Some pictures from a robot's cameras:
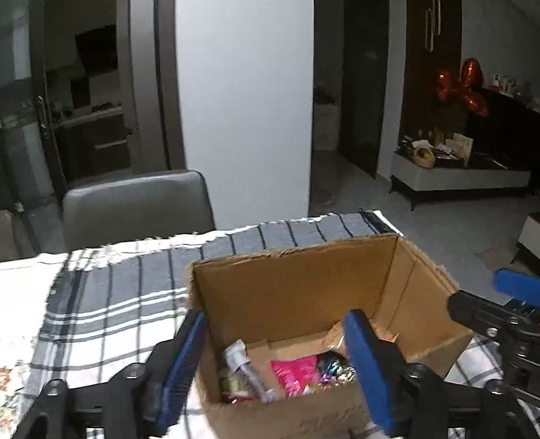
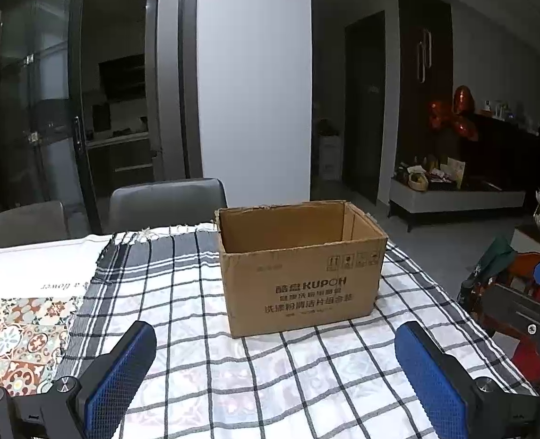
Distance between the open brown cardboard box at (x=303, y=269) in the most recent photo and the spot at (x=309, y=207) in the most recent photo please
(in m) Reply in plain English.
The open brown cardboard box at (x=303, y=269) in the most recent photo and the spot at (x=309, y=207) in the most recent photo sit about 0.15 meters from each other.
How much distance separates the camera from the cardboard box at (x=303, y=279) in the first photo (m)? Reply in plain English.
Looking through the camera, the cardboard box at (x=303, y=279) in the first photo is about 0.30 meters away.
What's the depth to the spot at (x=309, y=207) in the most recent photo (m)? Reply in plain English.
By my estimate, the spot at (x=309, y=207) in the most recent photo is 0.50 meters from the camera.
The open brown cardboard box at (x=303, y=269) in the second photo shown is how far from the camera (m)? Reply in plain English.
The z-distance from the camera to the open brown cardboard box at (x=303, y=269) in the second photo shown is 0.37 meters.
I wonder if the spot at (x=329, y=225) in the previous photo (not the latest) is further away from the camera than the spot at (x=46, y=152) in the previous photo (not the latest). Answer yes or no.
No
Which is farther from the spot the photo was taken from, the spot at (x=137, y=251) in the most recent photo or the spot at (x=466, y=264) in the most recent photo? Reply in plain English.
Of the spot at (x=137, y=251) in the most recent photo and the spot at (x=466, y=264) in the most recent photo, the one sitting further away is the spot at (x=466, y=264) in the most recent photo.
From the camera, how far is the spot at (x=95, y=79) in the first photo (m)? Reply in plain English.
The spot at (x=95, y=79) in the first photo sits 2.73 meters from the camera.
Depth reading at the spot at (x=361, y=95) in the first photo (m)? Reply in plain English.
In camera coordinates, the spot at (x=361, y=95) in the first photo has a depth of 2.79 meters.
